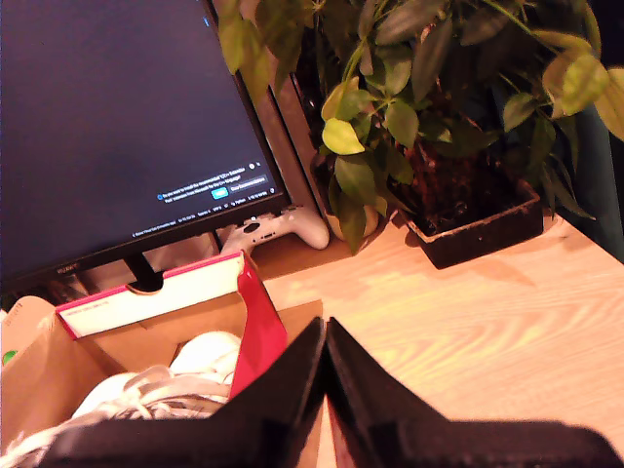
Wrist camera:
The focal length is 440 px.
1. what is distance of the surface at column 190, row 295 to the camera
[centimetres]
Close to 43.4 cm.
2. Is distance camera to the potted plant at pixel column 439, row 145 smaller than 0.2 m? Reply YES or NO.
NO
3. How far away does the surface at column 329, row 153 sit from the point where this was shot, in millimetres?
Roughly 494 mm from the viewpoint.
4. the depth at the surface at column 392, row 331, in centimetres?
41.3 cm.
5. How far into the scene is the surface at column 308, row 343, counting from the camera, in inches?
It's about 4.3 in away.
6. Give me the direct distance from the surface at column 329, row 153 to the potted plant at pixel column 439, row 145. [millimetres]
Around 123 mm.
